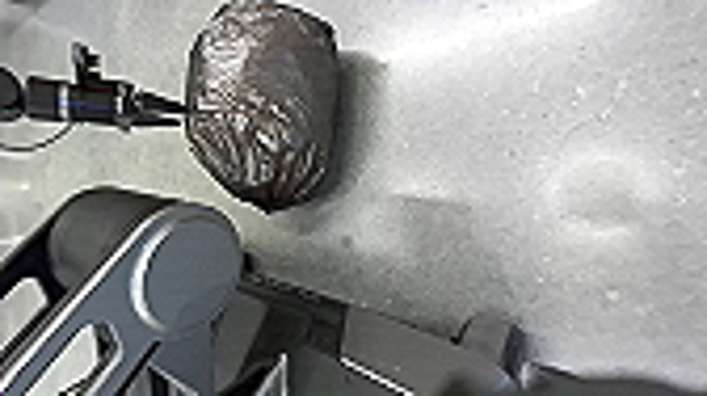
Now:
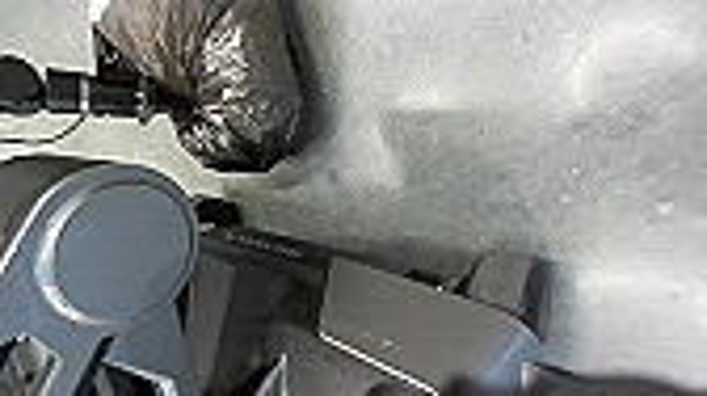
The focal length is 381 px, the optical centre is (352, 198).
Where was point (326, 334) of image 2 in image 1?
[347, 360]
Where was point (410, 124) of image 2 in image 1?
[418, 206]
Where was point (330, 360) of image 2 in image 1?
[347, 381]
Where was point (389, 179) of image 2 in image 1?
[395, 249]
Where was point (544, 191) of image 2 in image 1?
[522, 272]
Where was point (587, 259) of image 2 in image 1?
[554, 331]
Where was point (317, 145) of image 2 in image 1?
[335, 213]
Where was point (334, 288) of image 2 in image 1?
[351, 328]
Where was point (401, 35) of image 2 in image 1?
[418, 138]
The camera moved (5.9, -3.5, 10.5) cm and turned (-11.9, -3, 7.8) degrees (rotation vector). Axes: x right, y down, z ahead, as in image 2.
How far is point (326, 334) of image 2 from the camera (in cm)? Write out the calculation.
Match in image 1: (347, 360)
Lens distortion: small
Corrected for the turn = (347, 360) rotated by (11.9, 3, -7.8) degrees = (382, 271)
Parallax in y = 271 - 334 = -63 px
Pixels from centre = 271 - 198 = 73 px
Depth = (focal length × move down - pixels from centre × move ahead) / parallax = (381 × (-3.5) - 73 × 10.5) / (-63) = (-1333.5 - 766.5) / (-63) = -2100 / (-63) = 33.3 cm
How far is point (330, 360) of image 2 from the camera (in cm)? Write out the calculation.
Match in image 1: (347, 381)
Lens distortion: small
Corrected for the turn = (347, 381) rotated by (11.9, 3, -7.8) degrees = (385, 290)
Parallax in y = 290 - 360 = -70 px
Pixels from centre = 290 - 198 = 92 px
Depth = (focal length × move down - pixels from centre × move ahead) / parallax = (381 × (-3.5) - 92 × 10.5) / (-70) = (-1333.5 - 966) / (-70) = -2299.5 / (-70) = 32.9 cm
